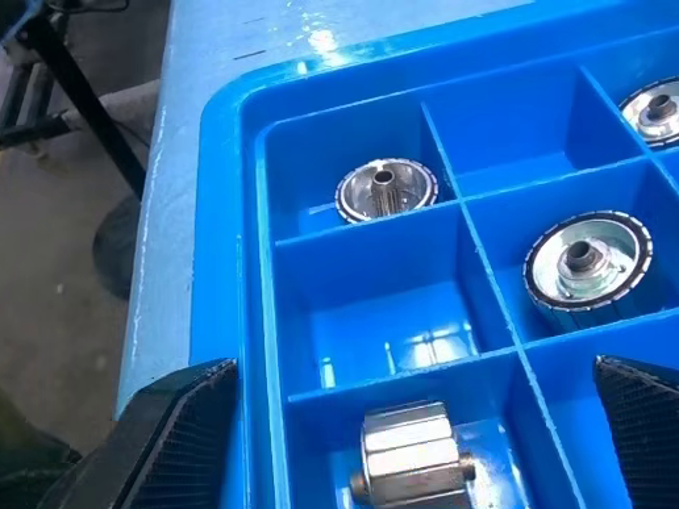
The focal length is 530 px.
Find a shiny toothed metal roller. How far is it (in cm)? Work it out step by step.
Pixel: (412, 479)
Opposite edges: (352, 488), (474, 470)
Span in pixels = √((474 − 352)² + (488 − 470)²) = 123 px
True span ≈ 2.6 cm
Depth = focal length × true span / span in pixels = 530 × 2.6 / 123 = 11.2 cm
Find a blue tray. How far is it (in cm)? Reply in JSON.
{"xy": [345, 321], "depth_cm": 16.4}
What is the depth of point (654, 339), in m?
0.121
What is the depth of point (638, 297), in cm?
13.2
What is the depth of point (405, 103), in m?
0.167
